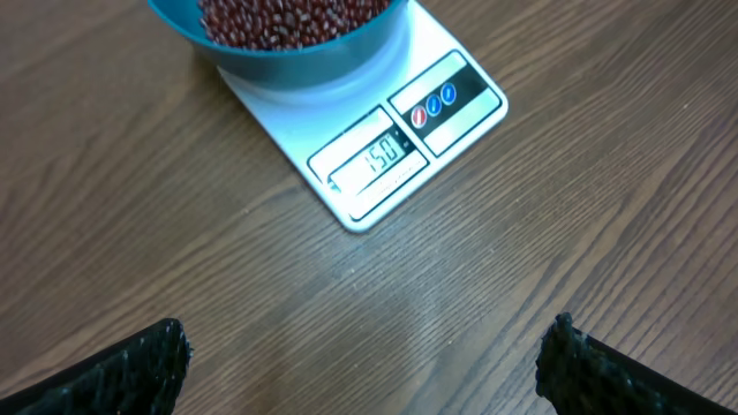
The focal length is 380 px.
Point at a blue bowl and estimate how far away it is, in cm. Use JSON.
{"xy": [285, 69], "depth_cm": 20.2}
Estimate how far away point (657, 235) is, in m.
0.264
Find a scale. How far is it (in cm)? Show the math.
Position in the image: (370, 130)
Edges: (287, 156), (443, 28)
Size in the image = sqrt((443 - 287)**2 + (156 - 28)**2) = 202 px
Real size ~ 15.2 cm
Depth = focal length * real size / size in the image = 380 * 15.2 / 202 = 28.6 cm
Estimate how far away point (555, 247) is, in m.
0.263
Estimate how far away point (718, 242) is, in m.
0.263
